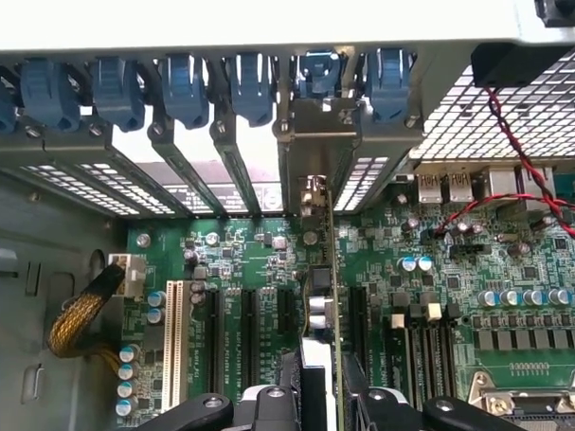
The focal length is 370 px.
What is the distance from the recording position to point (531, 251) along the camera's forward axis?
0.219 metres

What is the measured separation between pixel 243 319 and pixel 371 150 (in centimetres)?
12.9

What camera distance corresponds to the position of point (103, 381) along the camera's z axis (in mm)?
203

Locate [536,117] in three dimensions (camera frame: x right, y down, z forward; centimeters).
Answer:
(10.1, -3.9, 15.0)

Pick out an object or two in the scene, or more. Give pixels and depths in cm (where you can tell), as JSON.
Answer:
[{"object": "red-black wire", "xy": [532, 171]}, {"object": "green motherboard", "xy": [440, 276], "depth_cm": 21.6}, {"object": "yellow-sleeved cable", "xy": [76, 318]}, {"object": "gpu", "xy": [317, 304], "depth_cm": 15.2}]

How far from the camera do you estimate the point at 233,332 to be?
21.0 cm

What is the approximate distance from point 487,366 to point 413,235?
8.3 centimetres

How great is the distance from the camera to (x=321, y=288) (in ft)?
0.507

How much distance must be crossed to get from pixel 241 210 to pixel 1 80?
124 mm

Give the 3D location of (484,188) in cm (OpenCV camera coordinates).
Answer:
(11.0, -1.5, 20.7)

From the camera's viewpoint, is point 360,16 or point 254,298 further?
point 254,298

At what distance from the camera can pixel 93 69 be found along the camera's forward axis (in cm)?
10.7

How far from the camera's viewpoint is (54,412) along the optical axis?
0.164 metres

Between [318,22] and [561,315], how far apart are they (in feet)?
0.726

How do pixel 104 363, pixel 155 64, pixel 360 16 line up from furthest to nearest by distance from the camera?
1. pixel 104 363
2. pixel 155 64
3. pixel 360 16

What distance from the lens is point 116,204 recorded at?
0.617 ft

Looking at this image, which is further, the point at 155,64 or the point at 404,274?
the point at 404,274

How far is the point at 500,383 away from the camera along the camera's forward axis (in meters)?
0.203
